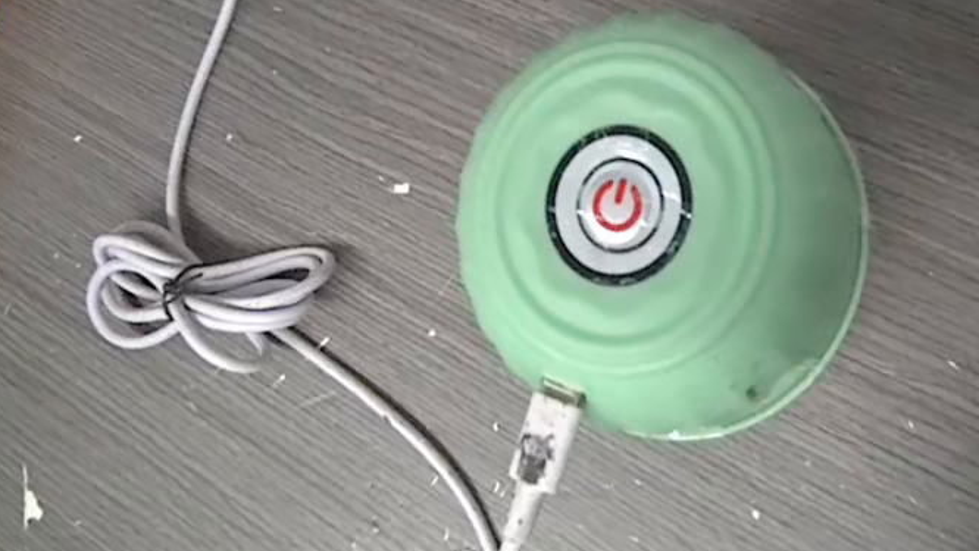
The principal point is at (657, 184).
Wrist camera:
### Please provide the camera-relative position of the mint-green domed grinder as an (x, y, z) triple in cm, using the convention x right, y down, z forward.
(0.7, -0.1, 18.9)

